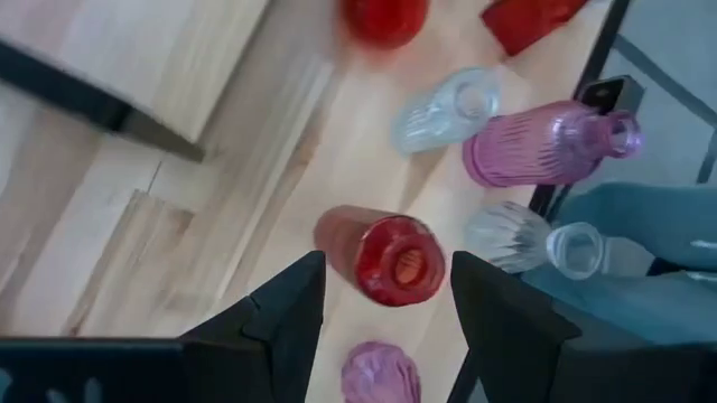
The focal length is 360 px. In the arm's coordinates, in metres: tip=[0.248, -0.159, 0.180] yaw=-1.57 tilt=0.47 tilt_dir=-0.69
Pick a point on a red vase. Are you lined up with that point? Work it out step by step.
Red vase: pixel (381, 256)
Spot straight below the gripper: (301, 228)
Error right in the picture ≈ 0.023 m
Error up in the picture ≈ -0.008 m
Picture right, in the arm's axes = (cos(yaw), sin(yaw)) = (cos(-1.57), sin(-1.57)) = (0.001, -1.000)
Picture up, in the arm's axes = (-sin(yaw), cos(yaw)) = (1.000, 0.001)
Move = error right * picture right + error up * picture up = 0.023 * (0.001, -1.000) + (-0.008) * (1.000, 0.001) = (-0.008, -0.023) m
Target = tip + move = (0.248, -0.159) + (-0.008, -0.023) = (0.240, -0.182) m
Length of the move = sqrt((-0.008)^2 + (-0.023)^2) = 0.024 m
Lined up (within 0.02 m)? 0.024 >= 0.02, so no
